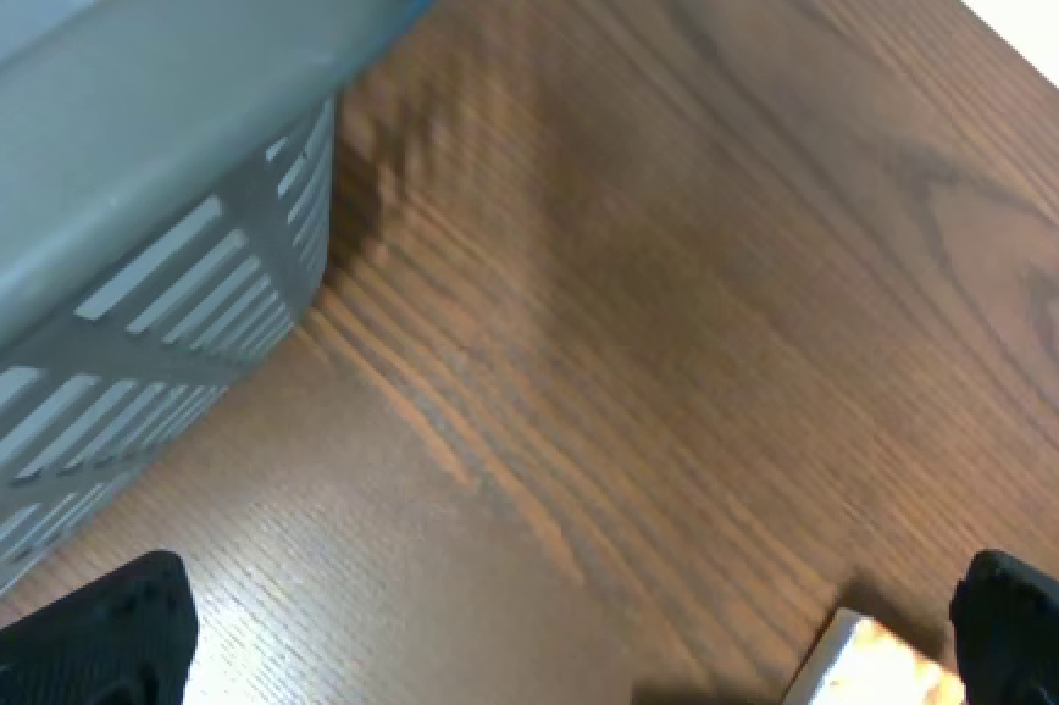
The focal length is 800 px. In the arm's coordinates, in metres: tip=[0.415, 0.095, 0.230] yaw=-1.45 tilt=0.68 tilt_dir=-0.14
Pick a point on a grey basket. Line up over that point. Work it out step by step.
Grey basket: at (54, 193)
Spot straight below the gripper: (444, 511)
Gap right in the image ≈ -0.054 m
Gap up in the image ≈ 0.042 m
Image right, in the arm's axes = (cos(yaw), sin(yaw)) = (cos(-1.45), sin(-1.45)) = (0.121, -0.993)
Image up, in the arm's axes = (-sin(yaw), cos(yaw)) = (0.993, 0.121)
Move = gap right * image right + gap up * image up = -0.054 * (0.121, -0.993) + 0.042 * (0.993, 0.121) = (0.035, 0.059) m
Target = tip + move = (0.415, 0.095) + (0.035, 0.059) = (0.450, 0.154) m
Distance to move = sqrt(0.035^2 + 0.059^2) = 0.069 m
Already lined up (within 0.02 m)? 0.069 >= 0.02, so no
